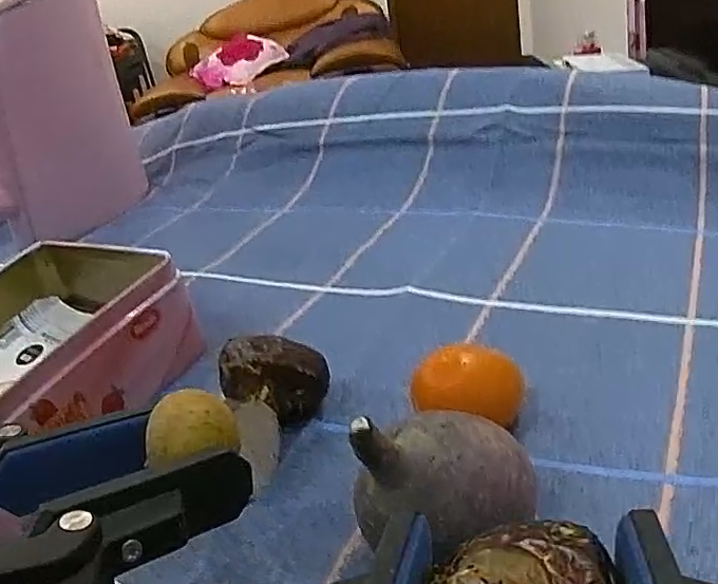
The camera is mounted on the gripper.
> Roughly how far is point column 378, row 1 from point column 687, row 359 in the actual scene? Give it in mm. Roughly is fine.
4309
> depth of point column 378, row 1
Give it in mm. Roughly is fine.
4058
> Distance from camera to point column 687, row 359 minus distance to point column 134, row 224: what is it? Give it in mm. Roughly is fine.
-266
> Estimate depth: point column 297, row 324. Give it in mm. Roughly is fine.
306
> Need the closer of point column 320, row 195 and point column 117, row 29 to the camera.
point column 320, row 195
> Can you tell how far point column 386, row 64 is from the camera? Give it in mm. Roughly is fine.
3278
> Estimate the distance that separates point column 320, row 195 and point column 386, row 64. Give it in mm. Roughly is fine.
3049
